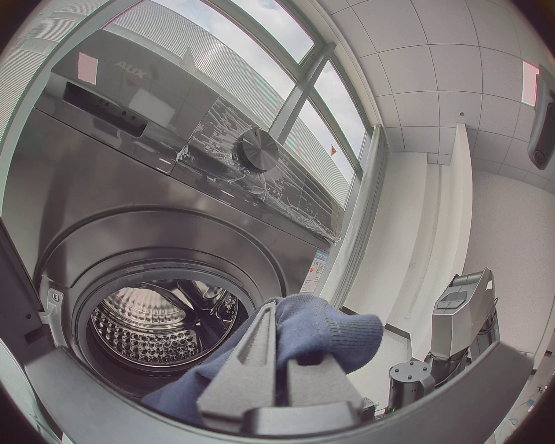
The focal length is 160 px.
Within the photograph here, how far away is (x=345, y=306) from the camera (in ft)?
6.741

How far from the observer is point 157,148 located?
129 millimetres

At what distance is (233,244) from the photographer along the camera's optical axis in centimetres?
22.2

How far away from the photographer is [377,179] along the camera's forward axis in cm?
203.2

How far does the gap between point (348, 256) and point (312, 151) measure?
120.7cm

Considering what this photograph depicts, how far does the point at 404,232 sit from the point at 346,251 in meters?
1.069

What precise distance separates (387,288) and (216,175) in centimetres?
246.9

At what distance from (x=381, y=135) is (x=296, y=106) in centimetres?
179.6

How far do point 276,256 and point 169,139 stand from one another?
8.97 inches

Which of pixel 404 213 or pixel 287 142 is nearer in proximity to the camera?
pixel 287 142

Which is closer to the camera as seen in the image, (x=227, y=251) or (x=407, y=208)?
(x=227, y=251)

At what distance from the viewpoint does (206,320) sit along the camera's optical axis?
48.3cm

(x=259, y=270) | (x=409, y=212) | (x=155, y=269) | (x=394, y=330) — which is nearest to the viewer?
(x=155, y=269)

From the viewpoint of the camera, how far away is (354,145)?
1901 mm

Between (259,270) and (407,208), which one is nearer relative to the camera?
(259,270)

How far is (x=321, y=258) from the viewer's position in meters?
0.370

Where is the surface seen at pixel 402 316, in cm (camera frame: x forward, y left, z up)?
(159.2, -169.1, -128.1)

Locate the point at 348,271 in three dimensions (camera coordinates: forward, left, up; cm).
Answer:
(181.9, -87.4, -60.9)

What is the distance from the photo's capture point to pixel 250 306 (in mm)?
260

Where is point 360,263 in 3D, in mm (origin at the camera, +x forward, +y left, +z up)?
(2130, -1211, -610)

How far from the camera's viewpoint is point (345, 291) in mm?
1927

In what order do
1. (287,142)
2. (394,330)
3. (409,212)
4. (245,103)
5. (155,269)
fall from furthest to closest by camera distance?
1. (409,212)
2. (394,330)
3. (287,142)
4. (245,103)
5. (155,269)

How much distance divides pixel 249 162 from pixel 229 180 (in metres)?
0.033
